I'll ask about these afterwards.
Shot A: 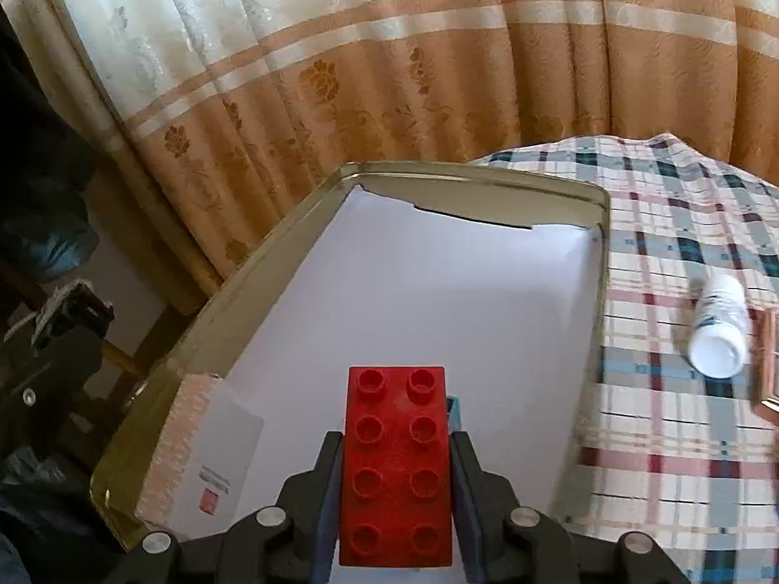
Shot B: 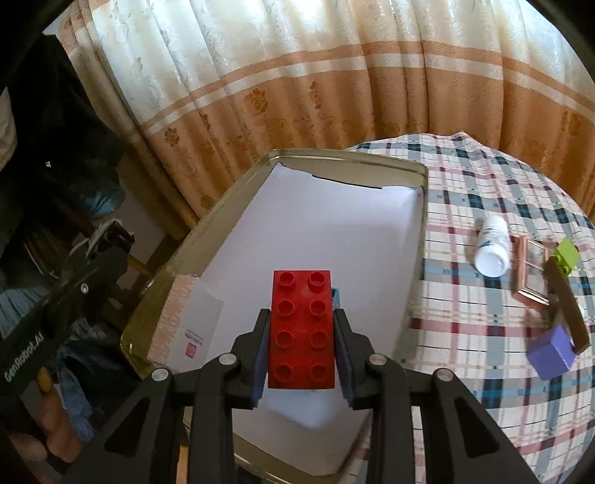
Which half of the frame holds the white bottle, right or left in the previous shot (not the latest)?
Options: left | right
right
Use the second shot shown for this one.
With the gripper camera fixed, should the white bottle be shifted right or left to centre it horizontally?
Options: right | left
left
